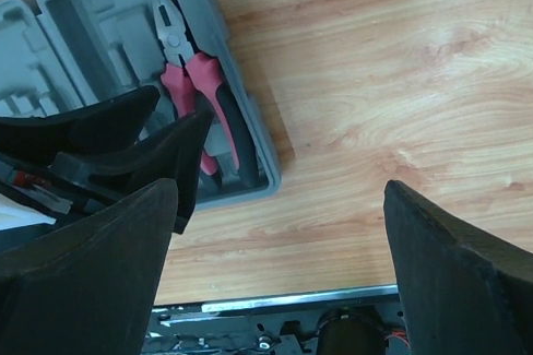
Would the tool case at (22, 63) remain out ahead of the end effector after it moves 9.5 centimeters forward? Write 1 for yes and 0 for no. 1
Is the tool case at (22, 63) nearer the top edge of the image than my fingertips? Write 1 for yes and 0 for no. 1.
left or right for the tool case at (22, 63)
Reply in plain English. To line up with the tool case at (22, 63), the gripper must shift left.
